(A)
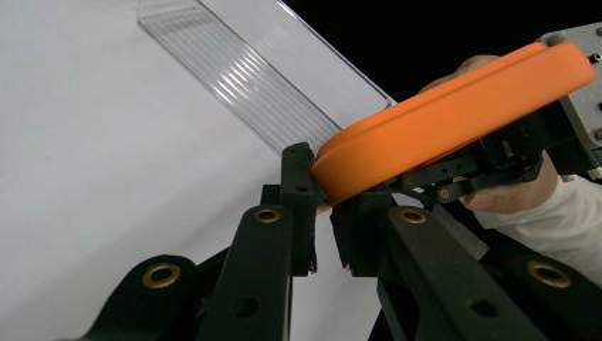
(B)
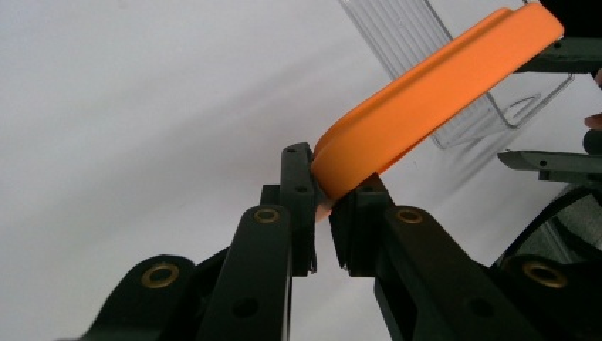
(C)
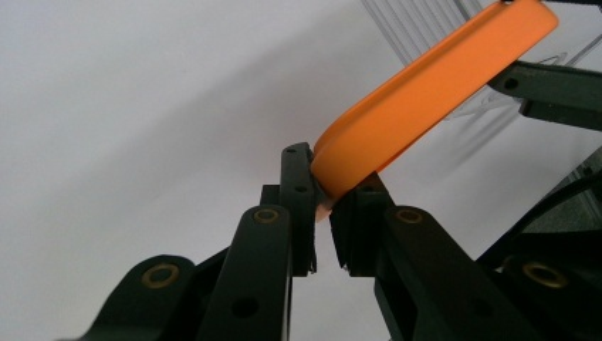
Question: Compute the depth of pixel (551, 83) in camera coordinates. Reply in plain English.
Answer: The z-distance from the camera to pixel (551, 83) is 8.5 centimeters.

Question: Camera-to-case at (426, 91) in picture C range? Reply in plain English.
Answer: Relative to the camera, the case at (426, 91) in picture C sits at a depth of 7.2 centimeters.

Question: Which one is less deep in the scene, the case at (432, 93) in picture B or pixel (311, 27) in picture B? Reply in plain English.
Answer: Of the case at (432, 93) in picture B and pixel (311, 27) in picture B, nearest the camera position is the case at (432, 93) in picture B.

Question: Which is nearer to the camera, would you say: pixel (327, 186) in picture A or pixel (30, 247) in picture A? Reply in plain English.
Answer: Comparing pixel (327, 186) in picture A and pixel (30, 247) in picture A, the smaller distance from the camera belongs to pixel (327, 186) in picture A.

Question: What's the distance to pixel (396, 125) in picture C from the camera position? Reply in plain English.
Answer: Measured from the camera, pixel (396, 125) in picture C is 7.6 centimeters away.

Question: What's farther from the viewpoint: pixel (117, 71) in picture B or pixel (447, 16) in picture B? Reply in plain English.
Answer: Of pixel (117, 71) in picture B and pixel (447, 16) in picture B, the more remote from the camera is pixel (447, 16) in picture B.

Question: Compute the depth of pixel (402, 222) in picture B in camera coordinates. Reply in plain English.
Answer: The z-distance from the camera to pixel (402, 222) in picture B is 7.2 centimeters.

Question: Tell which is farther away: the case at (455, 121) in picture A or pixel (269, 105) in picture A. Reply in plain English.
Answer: Between the case at (455, 121) in picture A and pixel (269, 105) in picture A, the greater distance from the camera belongs to pixel (269, 105) in picture A.

